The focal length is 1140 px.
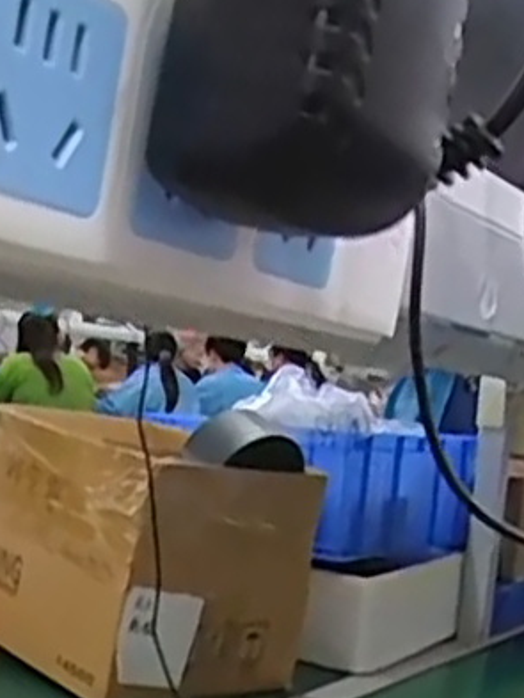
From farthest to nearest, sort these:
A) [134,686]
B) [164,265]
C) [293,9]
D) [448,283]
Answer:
[134,686], [448,283], [164,265], [293,9]

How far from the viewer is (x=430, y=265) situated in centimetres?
41.3

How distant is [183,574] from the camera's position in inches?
47.49

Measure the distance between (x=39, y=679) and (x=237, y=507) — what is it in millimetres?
284

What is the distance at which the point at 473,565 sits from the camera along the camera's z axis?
69.01 inches

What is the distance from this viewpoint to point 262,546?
4.130 ft

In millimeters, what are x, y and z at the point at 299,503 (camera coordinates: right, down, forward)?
(42, 176, 1294)

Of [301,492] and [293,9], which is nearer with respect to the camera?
[293,9]

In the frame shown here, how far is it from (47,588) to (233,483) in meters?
0.237

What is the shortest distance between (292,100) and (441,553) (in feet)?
5.306

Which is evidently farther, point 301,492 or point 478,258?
point 301,492

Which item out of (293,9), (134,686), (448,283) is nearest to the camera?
(293,9)

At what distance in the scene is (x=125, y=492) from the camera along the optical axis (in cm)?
118.0

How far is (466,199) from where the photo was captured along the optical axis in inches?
16.43

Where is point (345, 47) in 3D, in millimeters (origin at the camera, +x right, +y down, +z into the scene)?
(12, -45, 171)

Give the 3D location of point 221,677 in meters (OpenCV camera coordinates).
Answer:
(-0.045, 0.359, 1.236)

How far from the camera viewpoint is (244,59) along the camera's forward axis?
0.564 feet

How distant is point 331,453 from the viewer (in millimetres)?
1443

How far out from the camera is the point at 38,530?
1.260 m

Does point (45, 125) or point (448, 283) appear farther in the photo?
point (448, 283)

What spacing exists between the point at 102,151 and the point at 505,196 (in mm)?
287

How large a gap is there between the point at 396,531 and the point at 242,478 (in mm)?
470
